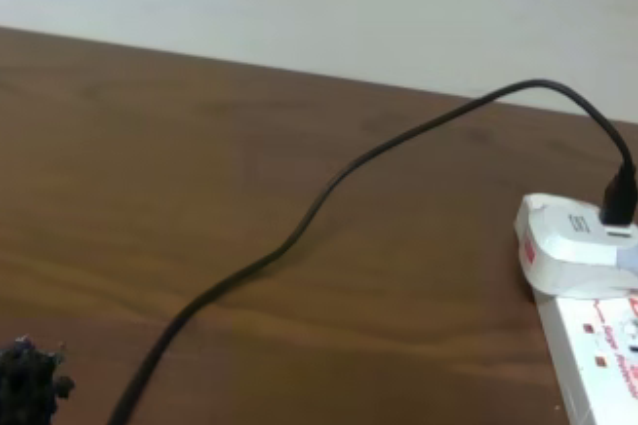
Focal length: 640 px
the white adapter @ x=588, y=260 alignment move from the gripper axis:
right: 12.2 centimetres, then down: 10.9 centimetres
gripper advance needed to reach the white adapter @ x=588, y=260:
20.8 centimetres
